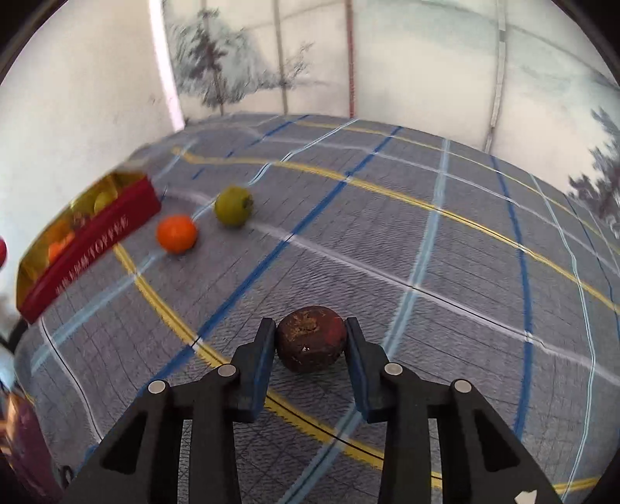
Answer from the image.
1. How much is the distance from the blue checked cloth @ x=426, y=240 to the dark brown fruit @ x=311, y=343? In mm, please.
143 mm
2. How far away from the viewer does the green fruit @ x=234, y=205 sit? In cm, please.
19.4 cm
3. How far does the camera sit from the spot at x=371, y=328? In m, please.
0.138 m
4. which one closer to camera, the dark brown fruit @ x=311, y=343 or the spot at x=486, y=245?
The dark brown fruit @ x=311, y=343
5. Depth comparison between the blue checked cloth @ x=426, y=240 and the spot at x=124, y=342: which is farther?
The blue checked cloth @ x=426, y=240
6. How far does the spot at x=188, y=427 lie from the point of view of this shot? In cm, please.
9.4 cm
